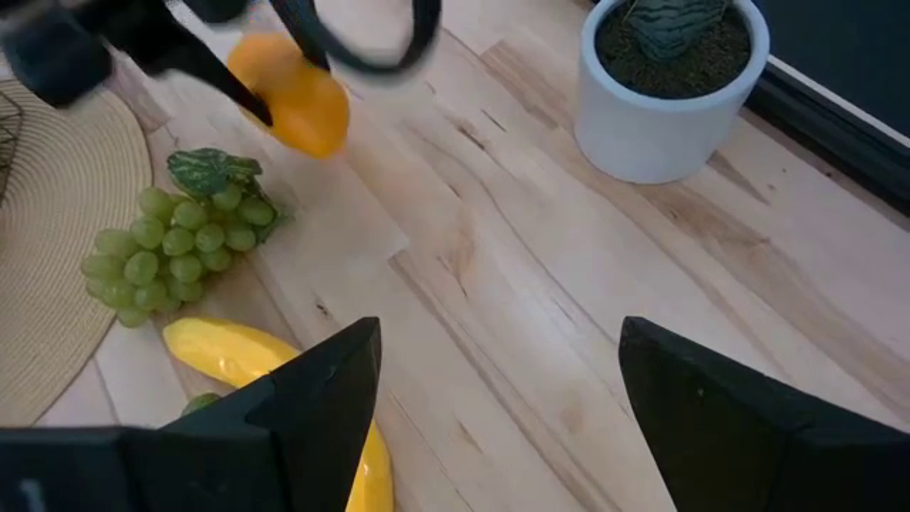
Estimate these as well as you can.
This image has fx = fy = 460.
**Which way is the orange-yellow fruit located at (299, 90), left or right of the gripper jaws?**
Left.

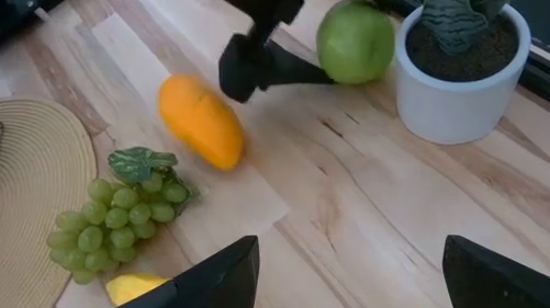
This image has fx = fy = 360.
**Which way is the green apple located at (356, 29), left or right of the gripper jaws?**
Right.

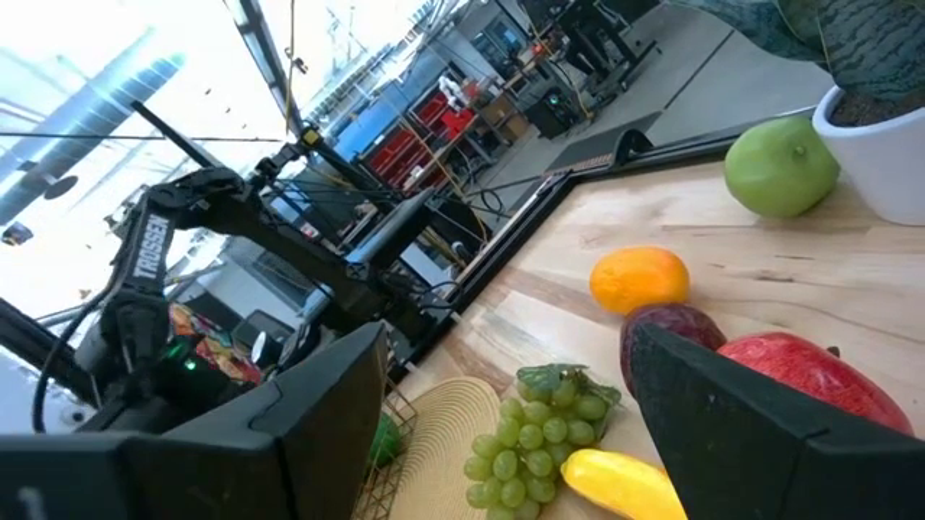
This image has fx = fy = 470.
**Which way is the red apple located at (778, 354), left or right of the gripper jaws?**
Right.

